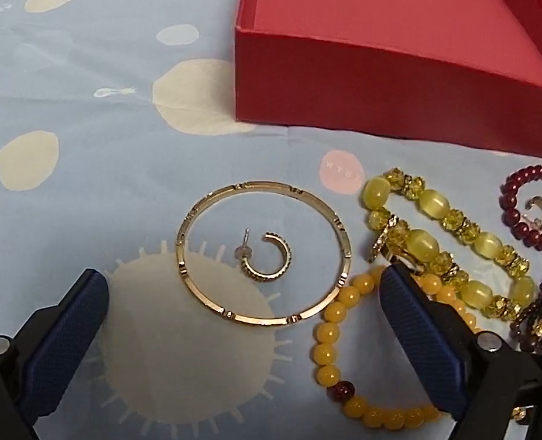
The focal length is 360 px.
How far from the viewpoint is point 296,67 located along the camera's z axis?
0.122 metres

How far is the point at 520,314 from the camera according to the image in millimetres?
124

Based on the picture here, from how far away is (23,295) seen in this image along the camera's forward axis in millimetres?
110

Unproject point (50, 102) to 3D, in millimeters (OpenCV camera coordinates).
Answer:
(-110, -56, 148)

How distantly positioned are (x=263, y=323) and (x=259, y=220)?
3.8 centimetres

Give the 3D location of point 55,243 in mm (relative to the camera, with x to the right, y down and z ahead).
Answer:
(-81, 12, 120)

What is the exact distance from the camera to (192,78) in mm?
161

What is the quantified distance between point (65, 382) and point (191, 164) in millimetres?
95

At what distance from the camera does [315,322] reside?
0.394 feet

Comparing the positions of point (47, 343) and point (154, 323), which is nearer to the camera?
point (47, 343)

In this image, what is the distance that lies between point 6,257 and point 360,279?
5.38 inches

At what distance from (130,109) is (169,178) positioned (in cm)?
4.3

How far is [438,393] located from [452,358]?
0.011m

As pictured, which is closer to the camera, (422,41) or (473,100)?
(473,100)

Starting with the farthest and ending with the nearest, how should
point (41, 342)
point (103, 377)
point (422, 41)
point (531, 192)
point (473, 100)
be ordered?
point (422, 41) > point (531, 192) > point (473, 100) > point (103, 377) > point (41, 342)

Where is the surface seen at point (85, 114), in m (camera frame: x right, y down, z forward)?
(-0.086, -0.047, 0.146)

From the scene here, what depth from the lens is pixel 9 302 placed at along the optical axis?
108 mm

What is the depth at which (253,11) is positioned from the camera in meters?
0.176

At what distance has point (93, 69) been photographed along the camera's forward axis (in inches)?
6.25

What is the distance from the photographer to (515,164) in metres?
0.157

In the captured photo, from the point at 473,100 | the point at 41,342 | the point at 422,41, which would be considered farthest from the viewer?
the point at 422,41

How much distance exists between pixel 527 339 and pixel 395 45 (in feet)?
0.563

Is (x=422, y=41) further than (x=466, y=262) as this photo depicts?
Yes
